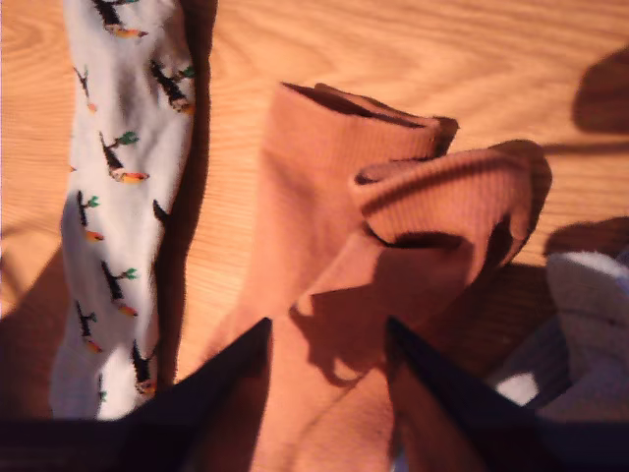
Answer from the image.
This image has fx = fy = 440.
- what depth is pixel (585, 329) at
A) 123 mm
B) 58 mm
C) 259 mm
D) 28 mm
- A) 123 mm
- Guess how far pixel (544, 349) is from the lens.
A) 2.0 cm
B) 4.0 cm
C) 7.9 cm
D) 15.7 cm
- D) 15.7 cm
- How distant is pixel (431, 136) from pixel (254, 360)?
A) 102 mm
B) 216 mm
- A) 102 mm
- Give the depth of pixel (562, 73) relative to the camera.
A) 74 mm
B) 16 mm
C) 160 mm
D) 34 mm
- C) 160 mm
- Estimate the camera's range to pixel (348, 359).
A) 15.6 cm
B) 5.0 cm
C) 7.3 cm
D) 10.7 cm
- A) 15.6 cm
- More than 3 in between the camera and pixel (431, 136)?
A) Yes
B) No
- A) Yes
